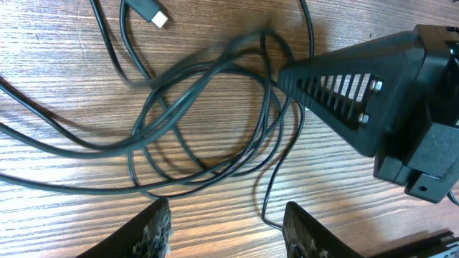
1. Left or right: where is the silver connector at (160, 18) relative to the jaws?
left
2. Which vertical adjustment, up or down in the camera picture, aims the jaws straight at the silver connector at (160, 18)?
up
3. In gripper-forward terms, how far away is the silver connector at (160, 18) from the tips, in mm? Leave out the unit.
80
